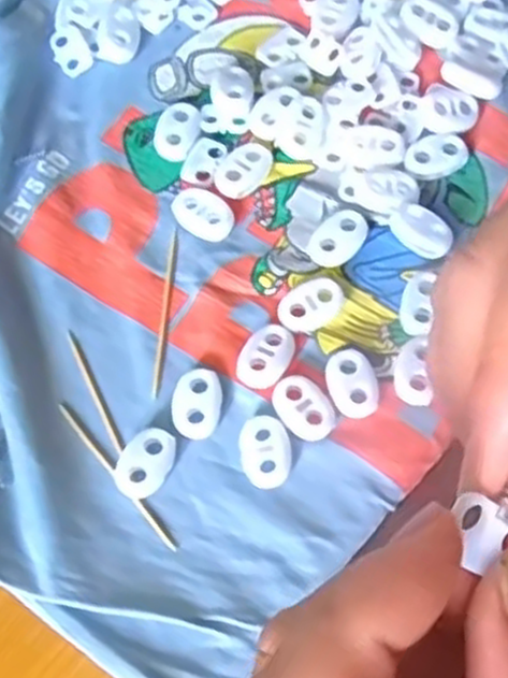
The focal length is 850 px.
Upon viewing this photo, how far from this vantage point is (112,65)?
32.7 centimetres

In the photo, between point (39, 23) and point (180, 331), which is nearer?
point (180, 331)

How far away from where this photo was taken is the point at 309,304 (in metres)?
0.28

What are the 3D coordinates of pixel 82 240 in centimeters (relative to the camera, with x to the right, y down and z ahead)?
(-5.9, -3.4, 30.0)

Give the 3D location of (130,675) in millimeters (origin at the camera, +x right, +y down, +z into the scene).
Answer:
(-35, 96, 238)

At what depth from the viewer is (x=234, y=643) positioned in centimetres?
24.2

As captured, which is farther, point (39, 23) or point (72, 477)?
point (39, 23)

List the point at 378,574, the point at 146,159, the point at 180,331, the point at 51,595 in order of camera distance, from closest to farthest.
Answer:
the point at 378,574 → the point at 51,595 → the point at 180,331 → the point at 146,159

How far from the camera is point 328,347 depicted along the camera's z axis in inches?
10.89

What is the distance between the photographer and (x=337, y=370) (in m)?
0.27

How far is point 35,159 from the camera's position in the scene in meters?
0.31

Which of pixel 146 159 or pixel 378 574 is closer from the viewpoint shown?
pixel 378 574

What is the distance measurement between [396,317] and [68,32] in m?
0.17

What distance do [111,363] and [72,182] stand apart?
0.07 meters

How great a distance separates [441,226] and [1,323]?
148 mm

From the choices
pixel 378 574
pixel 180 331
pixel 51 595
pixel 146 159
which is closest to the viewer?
pixel 378 574

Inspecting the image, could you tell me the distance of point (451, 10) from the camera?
31.9 centimetres

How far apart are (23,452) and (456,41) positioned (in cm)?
20.8

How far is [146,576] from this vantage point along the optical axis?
0.825 ft

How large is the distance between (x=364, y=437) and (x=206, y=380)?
5.3cm

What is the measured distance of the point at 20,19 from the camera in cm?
33.4

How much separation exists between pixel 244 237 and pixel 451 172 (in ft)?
0.25

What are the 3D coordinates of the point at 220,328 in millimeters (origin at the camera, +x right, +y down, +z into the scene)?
(-11, -3, 282)
